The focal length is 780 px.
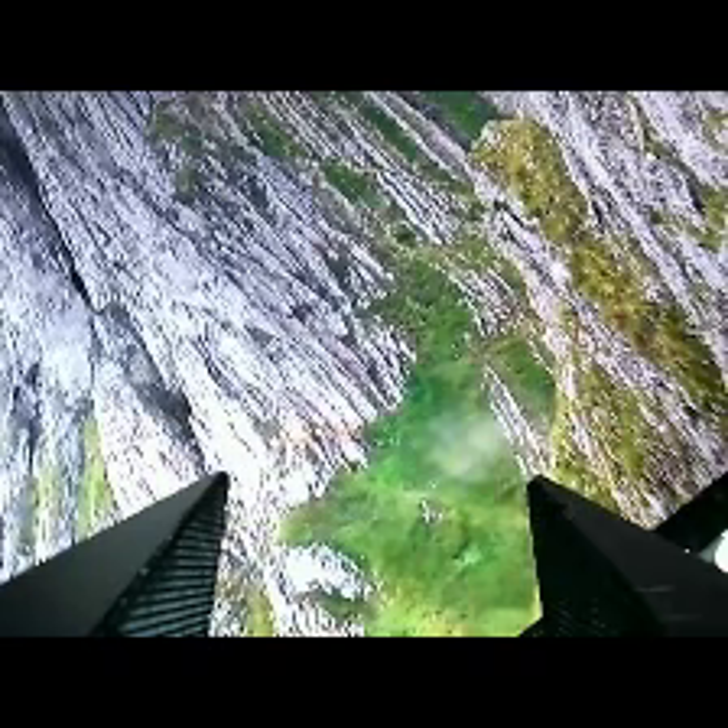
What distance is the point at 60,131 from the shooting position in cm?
54.2

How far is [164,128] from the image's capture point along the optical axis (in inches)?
21.68

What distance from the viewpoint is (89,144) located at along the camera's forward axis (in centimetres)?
54.1

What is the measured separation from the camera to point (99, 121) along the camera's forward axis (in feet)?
1.795

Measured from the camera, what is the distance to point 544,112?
58.8 centimetres

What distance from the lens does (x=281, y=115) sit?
1.847 ft

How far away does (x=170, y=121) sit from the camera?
1.814 feet

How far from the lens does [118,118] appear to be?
550 millimetres

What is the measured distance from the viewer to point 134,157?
54.1 cm
